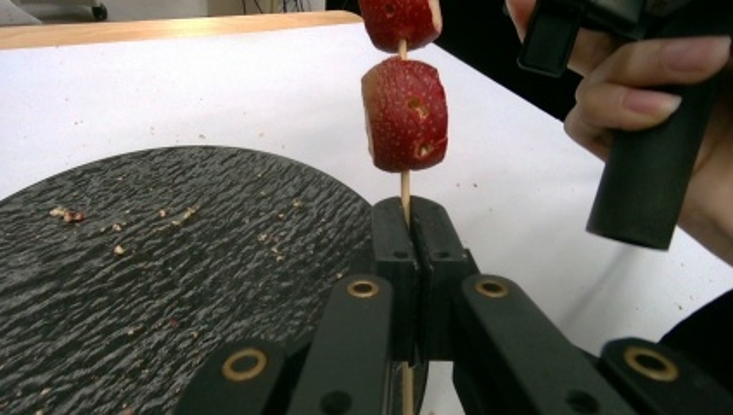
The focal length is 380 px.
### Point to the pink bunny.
The camera can't see the pink bunny from here.

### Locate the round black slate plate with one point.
(172, 260)

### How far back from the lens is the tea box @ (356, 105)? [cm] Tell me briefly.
I don't see a tea box.

